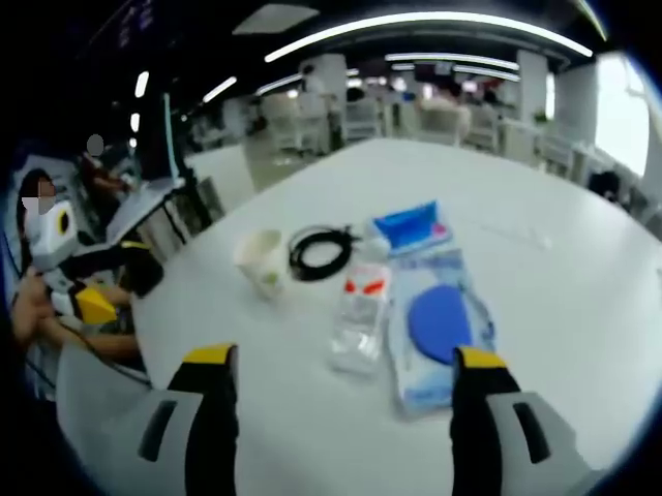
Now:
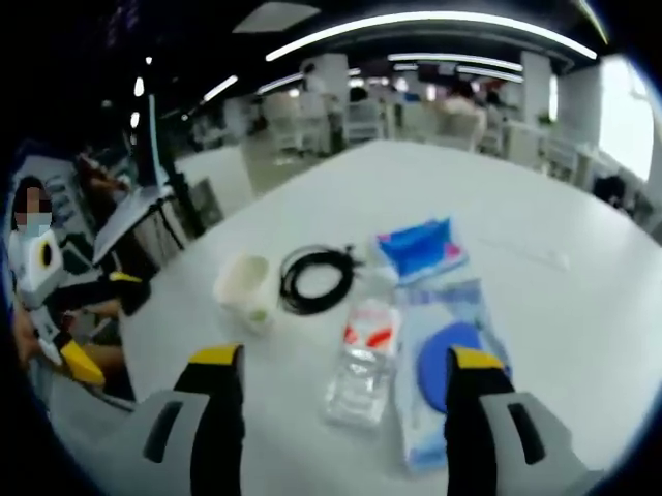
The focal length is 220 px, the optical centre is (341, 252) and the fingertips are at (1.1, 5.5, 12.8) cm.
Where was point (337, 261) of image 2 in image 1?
[338, 239]
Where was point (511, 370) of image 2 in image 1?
[495, 327]
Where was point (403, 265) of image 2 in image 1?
[396, 240]
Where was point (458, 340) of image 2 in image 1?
[444, 301]
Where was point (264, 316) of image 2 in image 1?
[275, 280]
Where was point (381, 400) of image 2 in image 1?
[376, 345]
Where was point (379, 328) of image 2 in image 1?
[373, 279]
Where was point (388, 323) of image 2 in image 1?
[381, 277]
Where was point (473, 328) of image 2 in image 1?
[456, 290]
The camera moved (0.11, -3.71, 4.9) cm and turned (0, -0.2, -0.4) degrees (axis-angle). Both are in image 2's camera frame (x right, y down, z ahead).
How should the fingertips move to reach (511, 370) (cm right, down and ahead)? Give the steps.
Match in image 1: (495, 327)
Lens distortion: too large to triangulate
Depth ≈ 15.6 cm
Right of the camera ≈ 18.2 cm
Down from the camera ≈ 12.7 cm
From the fingertips = (right, down, depth) − fingertips = (18.2, 12.7, 15.6) − (1.1, 5.5, 12.8) = (17.1, 7.2, 2.8) cm
If I closed now, would that point be between the fingertips? no
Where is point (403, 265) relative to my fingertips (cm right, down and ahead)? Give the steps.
Match in image 1: (396, 240)
Lens distortion: small
Without the rotation = (396, 240) rotated by (0, 0.2, 0.4) degrees = (397, 240)
Parallax in y = 240 − 265 = -25 px
Pixels from centre = 240 − 252 = -12 px
Depth = (focal length × move down − pixels from centre × move ahead) ÷ parallax = (220 × (-3.71) − (-12) × 4.9) ÷ (-25) = (-816.2 − (-58.8)) ÷ (-25) = -757.4 ÷ (-25) = 30.3 cm
Right of the camera ≈ 8.9 cm
Down from the camera ≈ 1.8 cm
From the fingertips = (right, down, depth) − fingertips = (8.9, 1.8, 30.3) − (1.1, 5.5, 12.8) = (7.8, -3.7, 17.5) cm
If I closed now, would that point be between the fingertips? no
